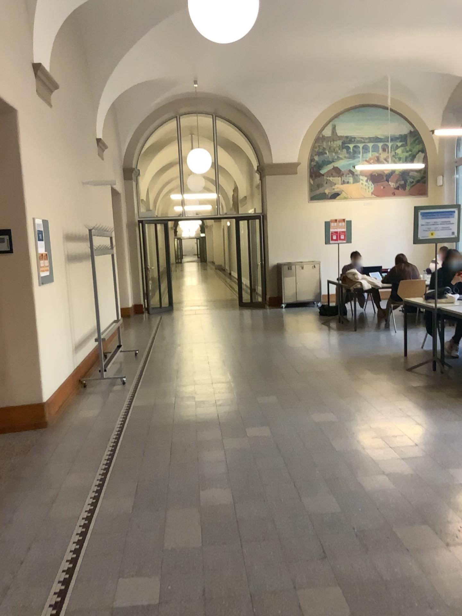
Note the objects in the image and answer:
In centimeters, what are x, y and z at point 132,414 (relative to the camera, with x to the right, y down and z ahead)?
(-88, 101, 461)

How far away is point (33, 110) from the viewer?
191 inches

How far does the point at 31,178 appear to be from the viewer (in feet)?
15.3

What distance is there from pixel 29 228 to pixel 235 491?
285 centimetres

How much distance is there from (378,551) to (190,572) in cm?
91

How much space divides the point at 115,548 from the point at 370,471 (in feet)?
5.41

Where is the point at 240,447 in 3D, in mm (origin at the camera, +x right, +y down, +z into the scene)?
(78, 1079, 3785)

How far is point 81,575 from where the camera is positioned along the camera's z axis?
2.42 metres

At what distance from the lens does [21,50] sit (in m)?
4.32

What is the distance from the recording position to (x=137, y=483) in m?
3.30

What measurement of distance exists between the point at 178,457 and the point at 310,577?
153 cm

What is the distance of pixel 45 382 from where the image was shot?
4758 mm

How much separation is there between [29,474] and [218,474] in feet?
4.30

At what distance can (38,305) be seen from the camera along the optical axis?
4578mm

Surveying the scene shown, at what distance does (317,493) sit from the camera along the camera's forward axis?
3064 millimetres

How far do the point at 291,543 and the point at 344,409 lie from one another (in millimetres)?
2056

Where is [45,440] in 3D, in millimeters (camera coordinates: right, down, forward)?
(-1468, 1109, 4090)

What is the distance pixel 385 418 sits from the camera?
13.9ft
